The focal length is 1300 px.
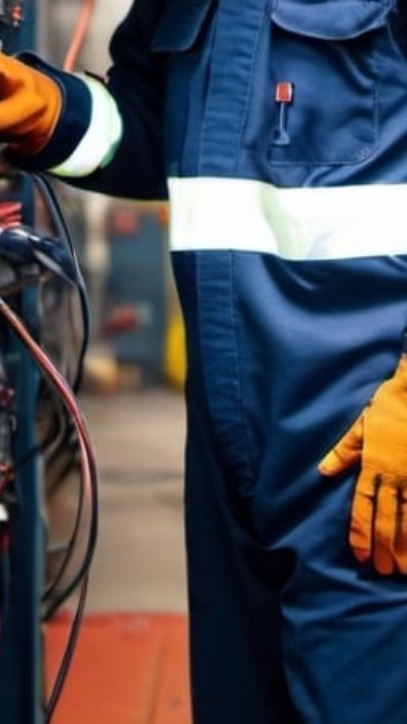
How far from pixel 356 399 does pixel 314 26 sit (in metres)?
0.42

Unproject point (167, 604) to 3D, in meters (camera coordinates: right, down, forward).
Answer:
(-0.10, 0.66, 3.64)

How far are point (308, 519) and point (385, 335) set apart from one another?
225mm

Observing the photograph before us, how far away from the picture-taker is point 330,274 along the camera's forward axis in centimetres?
145

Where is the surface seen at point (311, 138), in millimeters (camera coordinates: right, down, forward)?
(123, -254, 1455)

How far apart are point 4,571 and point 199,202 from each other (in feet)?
2.34

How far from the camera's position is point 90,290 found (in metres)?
6.72

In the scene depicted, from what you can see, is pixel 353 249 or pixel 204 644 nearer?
pixel 353 249

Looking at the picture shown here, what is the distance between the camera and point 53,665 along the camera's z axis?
320 cm

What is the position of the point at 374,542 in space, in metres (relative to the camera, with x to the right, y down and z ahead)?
(0.18, 0.19, 1.42)

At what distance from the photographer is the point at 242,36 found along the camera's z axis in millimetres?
1487

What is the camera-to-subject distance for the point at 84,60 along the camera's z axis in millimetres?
6646

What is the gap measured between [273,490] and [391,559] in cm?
16

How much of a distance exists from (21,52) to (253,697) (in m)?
0.91

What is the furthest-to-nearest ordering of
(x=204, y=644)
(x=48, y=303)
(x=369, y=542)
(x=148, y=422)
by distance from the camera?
(x=148, y=422) > (x=48, y=303) > (x=204, y=644) > (x=369, y=542)

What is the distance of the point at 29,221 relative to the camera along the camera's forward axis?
6.43 feet

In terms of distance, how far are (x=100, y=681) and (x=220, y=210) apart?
6.06ft

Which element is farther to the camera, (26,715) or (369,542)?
(26,715)

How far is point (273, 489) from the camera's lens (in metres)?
1.50

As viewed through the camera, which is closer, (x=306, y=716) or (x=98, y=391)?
(x=306, y=716)

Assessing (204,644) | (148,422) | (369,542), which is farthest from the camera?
(148,422)

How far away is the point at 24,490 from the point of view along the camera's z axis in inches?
77.5

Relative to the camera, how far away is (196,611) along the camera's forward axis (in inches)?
66.9
